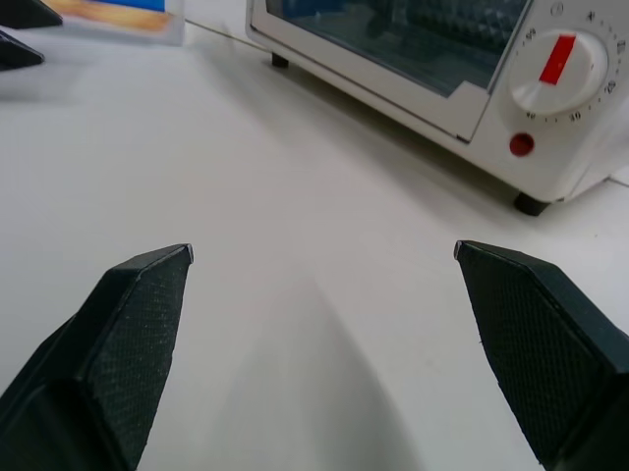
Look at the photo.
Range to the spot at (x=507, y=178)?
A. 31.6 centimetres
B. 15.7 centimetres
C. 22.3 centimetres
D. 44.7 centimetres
C
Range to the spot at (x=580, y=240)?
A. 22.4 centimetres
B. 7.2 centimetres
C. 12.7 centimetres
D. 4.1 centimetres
A
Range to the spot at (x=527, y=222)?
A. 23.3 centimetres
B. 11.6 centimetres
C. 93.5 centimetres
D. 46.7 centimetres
A
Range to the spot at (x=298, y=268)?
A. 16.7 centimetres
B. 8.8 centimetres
A
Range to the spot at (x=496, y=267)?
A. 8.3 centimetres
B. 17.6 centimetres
A
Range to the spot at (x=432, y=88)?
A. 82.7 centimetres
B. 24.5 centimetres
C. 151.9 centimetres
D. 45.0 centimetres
B
